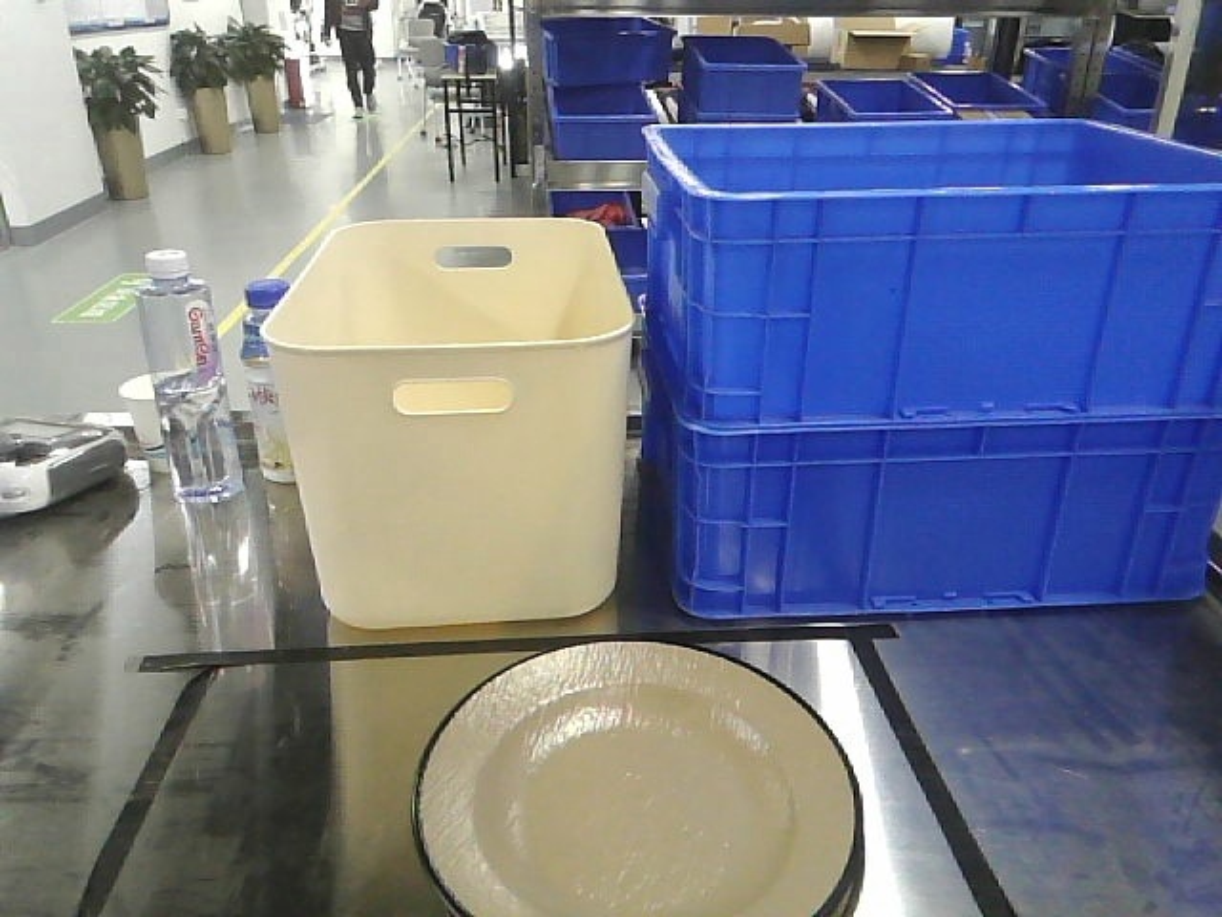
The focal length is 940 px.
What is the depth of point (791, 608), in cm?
71.5
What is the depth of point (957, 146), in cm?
88.3
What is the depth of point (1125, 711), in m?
0.632
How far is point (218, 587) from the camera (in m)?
0.775
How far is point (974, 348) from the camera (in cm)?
64.9
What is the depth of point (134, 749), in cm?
60.4
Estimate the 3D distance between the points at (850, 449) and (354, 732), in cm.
44.5
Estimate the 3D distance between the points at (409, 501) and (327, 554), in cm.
8.1
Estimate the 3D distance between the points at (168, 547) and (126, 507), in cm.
10.1
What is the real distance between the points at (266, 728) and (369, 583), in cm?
11.8
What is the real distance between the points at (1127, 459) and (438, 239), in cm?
63.4
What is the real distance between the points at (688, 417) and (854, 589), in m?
0.192
